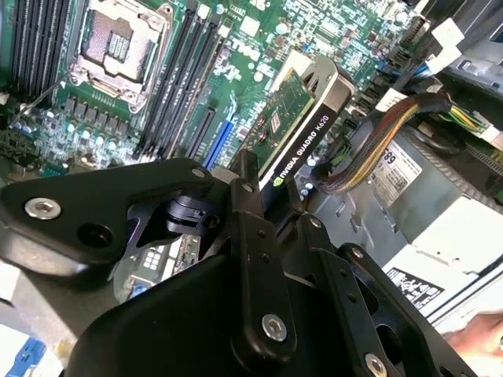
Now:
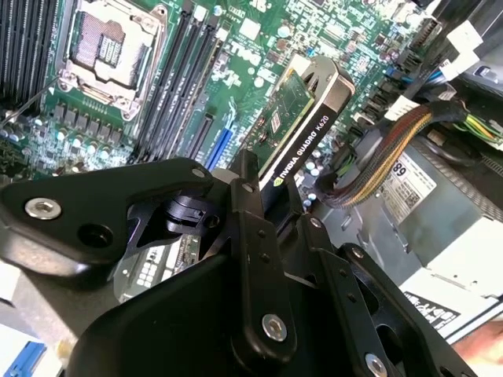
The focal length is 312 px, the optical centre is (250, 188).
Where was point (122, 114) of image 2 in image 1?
[130, 106]
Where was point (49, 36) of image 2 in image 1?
[61, 33]
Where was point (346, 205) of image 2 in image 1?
[339, 191]
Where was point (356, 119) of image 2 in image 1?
[350, 112]
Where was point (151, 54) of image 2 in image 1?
[157, 50]
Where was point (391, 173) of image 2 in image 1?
[382, 162]
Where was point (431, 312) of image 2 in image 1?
[418, 288]
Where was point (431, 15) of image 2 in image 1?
[420, 13]
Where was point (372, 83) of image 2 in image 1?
[365, 78]
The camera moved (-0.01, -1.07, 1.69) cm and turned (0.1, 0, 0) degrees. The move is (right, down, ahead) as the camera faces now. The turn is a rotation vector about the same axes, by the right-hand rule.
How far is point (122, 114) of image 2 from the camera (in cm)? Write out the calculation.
Match in image 1: (130, 106)
Lens distortion: small
Without the rotation = (130, 106) rotated by (-0.1, 0, 0) degrees = (130, 107)
Shift in x = 130 − 122 = 8 px, too small to triangulate
Depth by eye ≈ 28.2 cm
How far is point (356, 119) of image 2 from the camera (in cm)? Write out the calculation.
Match in image 1: (350, 112)
Lens distortion: small
Without the rotation = (350, 112) rotated by (-0.1, 0, 0) degrees = (350, 113)
Shift in x = 350 − 356 = -6 px, too small to triangulate
Depth by eye ≈ 28.2 cm
